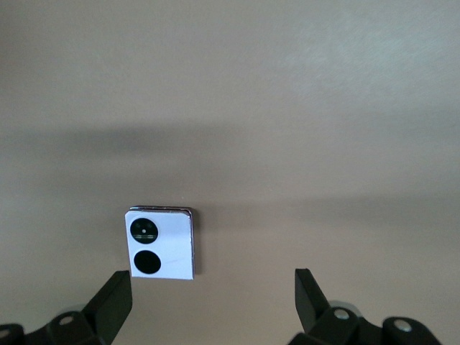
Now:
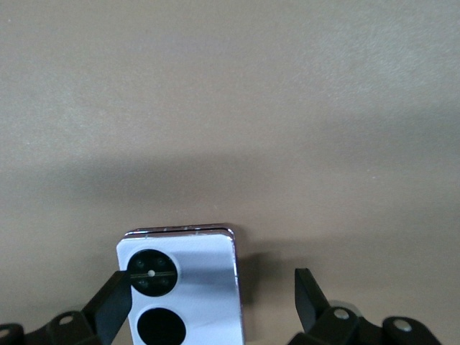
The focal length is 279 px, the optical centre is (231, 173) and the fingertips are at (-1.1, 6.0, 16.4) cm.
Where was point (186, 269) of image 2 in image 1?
[163, 231]
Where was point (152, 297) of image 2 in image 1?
[143, 244]
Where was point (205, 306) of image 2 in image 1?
[172, 251]
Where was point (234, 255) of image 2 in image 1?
[190, 226]
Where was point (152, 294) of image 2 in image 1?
[143, 242]
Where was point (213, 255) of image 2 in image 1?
[178, 224]
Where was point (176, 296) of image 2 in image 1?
[157, 244]
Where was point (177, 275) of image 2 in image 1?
[158, 233]
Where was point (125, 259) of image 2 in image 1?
[129, 222]
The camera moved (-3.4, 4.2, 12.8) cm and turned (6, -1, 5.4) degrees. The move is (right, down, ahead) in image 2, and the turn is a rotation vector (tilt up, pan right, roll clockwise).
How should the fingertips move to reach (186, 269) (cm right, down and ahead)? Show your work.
Match in image 1: (163, 231)
Lens distortion: small, but the parallax is too slight for a reliable depth
Depth by eye: about 16.7 cm
Right of the camera = (x - centre x) * depth / focal length = (186 - 231) * 16.7 / 279 = -2.7 cm
Down from the camera = (y - centre y) * depth / focal length = (269 - 173) * 16.7 / 279 = 5.7 cm
From the fingertips = (right, down, depth) - fingertips = (-2.7, 5.7, 16.7) - (-1.1, 6.0, 16.4) = (-1.6, -0.3, 0.3) cm
Between the fingers? yes
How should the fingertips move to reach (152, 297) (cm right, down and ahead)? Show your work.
Match in image 1: (143, 244)
Lens distortion: small, but the parallax is too slight for a reliable depth
Depth by eye: about 17.1 cm
Right of the camera = (x - centre x) * depth / focal length = (152 - 231) * 17.1 / 279 = -4.8 cm
Down from the camera = (y - centre y) * depth / focal length = (297 - 173) * 17.1 / 279 = 7.6 cm
From the fingertips = (right, down, depth) - fingertips = (-4.8, 7.6, 17.1) - (-1.1, 6.0, 16.4) = (-3.7, 1.6, 0.7) cm
Between the fingers? maybe
